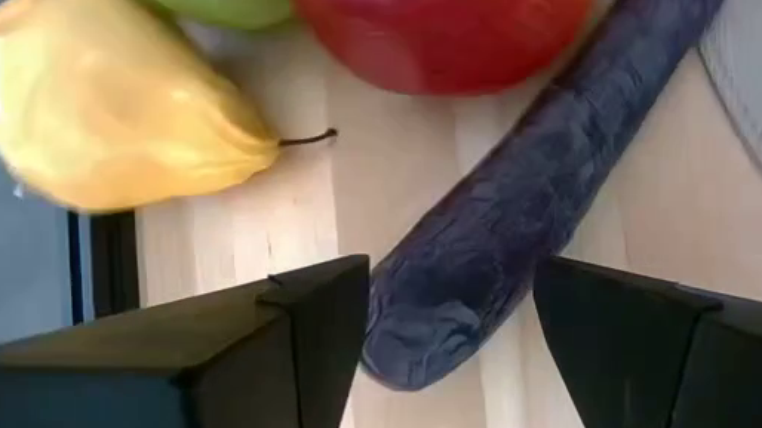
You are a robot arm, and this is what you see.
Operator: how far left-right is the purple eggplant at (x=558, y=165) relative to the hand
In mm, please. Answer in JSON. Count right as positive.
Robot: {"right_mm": 32}
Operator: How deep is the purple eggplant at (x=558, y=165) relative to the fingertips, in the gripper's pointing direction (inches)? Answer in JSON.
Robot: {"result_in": 1.5}
